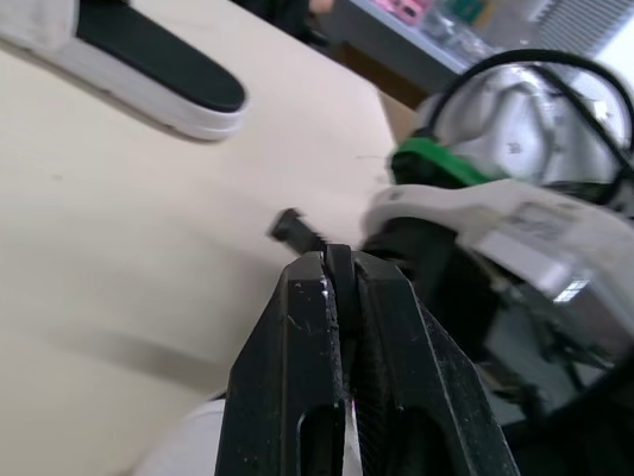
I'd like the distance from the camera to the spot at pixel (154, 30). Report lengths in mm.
roughly 322 millimeters
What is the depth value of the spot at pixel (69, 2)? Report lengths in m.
roughly 0.248 meters
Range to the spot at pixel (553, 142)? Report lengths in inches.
roughly 8.1 inches
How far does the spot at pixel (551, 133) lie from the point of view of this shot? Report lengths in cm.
roughly 20.4 centimeters
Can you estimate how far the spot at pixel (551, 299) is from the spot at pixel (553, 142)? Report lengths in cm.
roughly 10.0 centimeters
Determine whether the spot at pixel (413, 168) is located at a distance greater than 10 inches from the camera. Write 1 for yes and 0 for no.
0
